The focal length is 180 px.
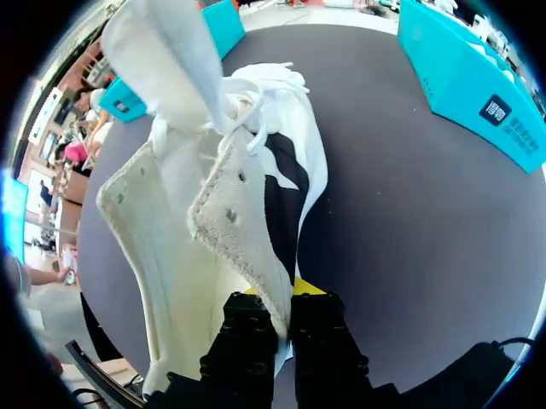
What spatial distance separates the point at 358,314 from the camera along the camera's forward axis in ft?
0.474

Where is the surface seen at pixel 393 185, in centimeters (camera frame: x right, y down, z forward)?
(11.5, -2.6, 16.4)

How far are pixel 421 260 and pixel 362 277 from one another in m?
0.069

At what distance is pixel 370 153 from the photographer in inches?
6.95

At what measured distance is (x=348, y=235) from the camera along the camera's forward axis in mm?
165

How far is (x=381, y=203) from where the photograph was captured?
163 mm

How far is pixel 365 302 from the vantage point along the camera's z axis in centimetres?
14.6

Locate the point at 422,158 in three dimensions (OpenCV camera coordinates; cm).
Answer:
(16.4, -6.0, 16.1)

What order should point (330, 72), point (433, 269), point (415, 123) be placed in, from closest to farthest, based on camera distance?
1. point (433, 269)
2. point (415, 123)
3. point (330, 72)

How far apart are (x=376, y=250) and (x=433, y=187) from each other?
0.105m

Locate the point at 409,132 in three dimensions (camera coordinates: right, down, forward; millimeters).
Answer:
(156, -97, 171)

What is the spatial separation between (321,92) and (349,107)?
0.048m

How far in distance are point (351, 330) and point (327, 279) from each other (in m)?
0.063

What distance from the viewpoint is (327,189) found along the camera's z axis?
179 millimetres

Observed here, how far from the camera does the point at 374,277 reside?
0.150m

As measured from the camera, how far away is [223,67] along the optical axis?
0.278m

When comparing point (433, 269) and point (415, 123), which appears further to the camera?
point (415, 123)

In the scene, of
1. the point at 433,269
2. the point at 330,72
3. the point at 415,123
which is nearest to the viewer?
the point at 433,269

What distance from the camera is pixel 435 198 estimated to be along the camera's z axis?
0.149 meters

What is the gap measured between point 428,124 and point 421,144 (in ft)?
0.150

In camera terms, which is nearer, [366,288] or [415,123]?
[366,288]

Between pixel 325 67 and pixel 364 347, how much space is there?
38.5 cm

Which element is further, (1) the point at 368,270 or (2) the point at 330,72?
(2) the point at 330,72
